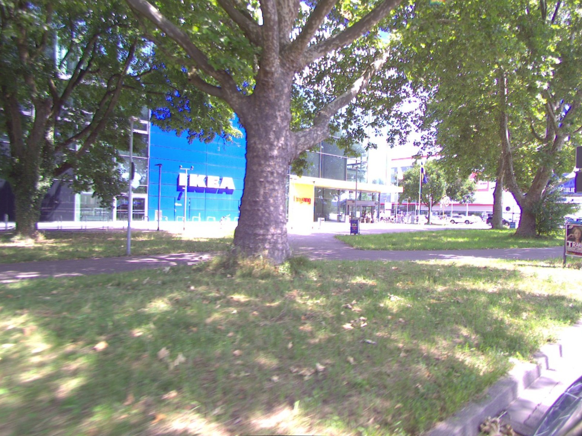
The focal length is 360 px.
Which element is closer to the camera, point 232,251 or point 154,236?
point 232,251

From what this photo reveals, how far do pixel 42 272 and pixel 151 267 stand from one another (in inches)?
99.2

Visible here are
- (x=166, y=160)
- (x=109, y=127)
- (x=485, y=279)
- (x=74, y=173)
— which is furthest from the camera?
(x=166, y=160)

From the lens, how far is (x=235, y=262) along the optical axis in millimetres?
7101

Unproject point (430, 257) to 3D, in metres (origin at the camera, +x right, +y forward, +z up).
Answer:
(4.34, 11.37, -1.19)

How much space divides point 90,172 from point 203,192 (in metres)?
16.7

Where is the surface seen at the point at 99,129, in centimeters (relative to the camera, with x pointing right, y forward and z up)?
(-1132, 2107, 505)

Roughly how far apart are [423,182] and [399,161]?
5237mm

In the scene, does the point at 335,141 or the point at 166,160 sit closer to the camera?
the point at 335,141

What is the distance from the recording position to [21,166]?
15463mm

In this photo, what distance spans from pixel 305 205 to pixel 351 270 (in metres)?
35.1

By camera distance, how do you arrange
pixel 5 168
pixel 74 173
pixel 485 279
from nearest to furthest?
pixel 485 279 < pixel 5 168 < pixel 74 173

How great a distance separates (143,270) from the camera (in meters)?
8.01

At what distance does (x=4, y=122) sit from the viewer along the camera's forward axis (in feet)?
55.9

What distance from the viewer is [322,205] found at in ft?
229

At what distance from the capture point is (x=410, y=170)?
64763mm

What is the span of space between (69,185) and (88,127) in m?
3.07

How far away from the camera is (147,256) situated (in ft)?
38.3

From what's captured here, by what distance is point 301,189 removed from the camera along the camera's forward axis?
41.9 m

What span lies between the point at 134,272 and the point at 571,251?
1131cm

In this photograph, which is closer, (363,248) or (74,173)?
(363,248)

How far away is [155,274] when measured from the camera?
663 centimetres

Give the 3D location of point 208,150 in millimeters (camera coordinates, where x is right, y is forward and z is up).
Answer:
(-7689, 33446, 6051)
